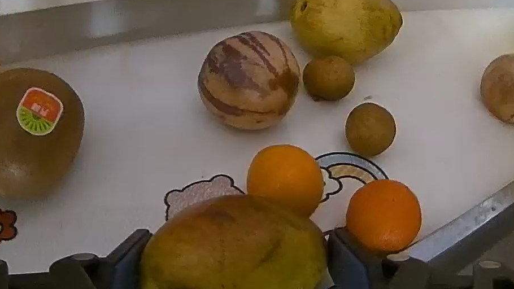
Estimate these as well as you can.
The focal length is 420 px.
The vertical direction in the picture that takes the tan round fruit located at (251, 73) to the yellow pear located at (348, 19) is up.
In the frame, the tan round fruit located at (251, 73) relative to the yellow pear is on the left.
